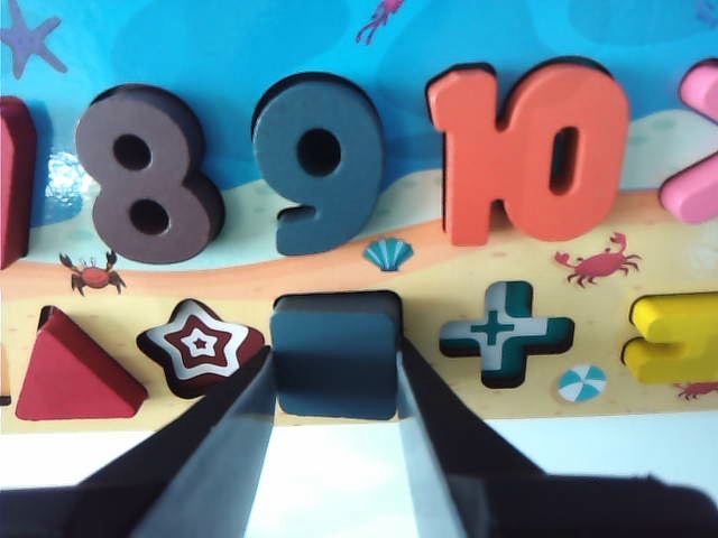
> How far is the surface at (423, 247) from the surface at (276, 508), in centimeters?
10.1
> Checking: how far is the surface at (423, 278) from my camera right now, in centimeters?
13.2
> which one closer to camera, the surface at (423, 247) or the surface at (276, 508)?
surface at (423, 247)
> Which is nearest the camera out of the surface at (17, 74) and the surface at (90, 274)?
surface at (17, 74)
> What's the depth of the surface at (48, 132) in this frame, in centimeters?
11.4
> what depth is the surface at (631, 182) at
I need it in centimeters.
11.9
> How far is the surface at (631, 182) to the surface at (423, 278), in centimeters?
5.4
> need distance the surface at (17, 74) to the surface at (48, 132)
I need it in centimeters.
1.3
